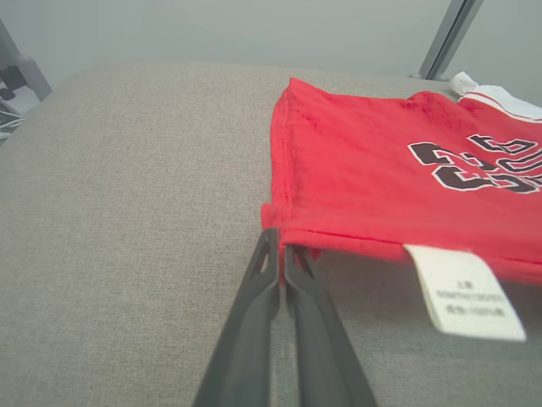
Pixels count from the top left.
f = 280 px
Query: What's the camera's distance to the surface at (537, 55) (m)?
Result: I'd estimate 0.625 m.
Query: Find the distance between the surface at (91, 155) and the surface at (435, 144). I need it in m.
Result: Looks like 0.348 m.
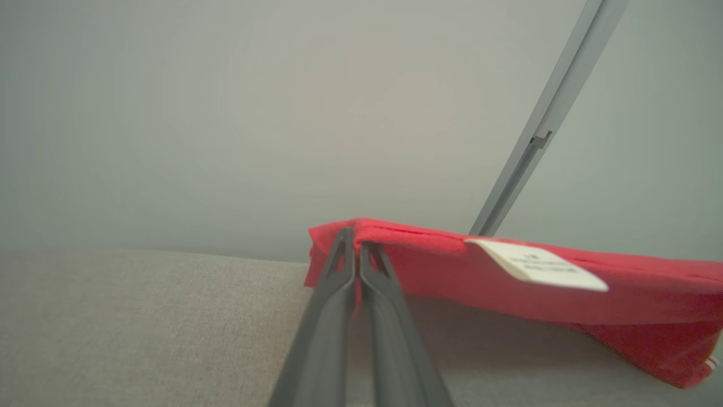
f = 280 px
Query: What's the camera's distance to the slanted grey metal post at (542, 130) (m)?
Result: I'd estimate 0.490 m.
Query: Find the distance between the plain pale wall at (226, 113) and the slanted grey metal post at (542, 130). I need it in m.
Result: Looks like 0.523 m.
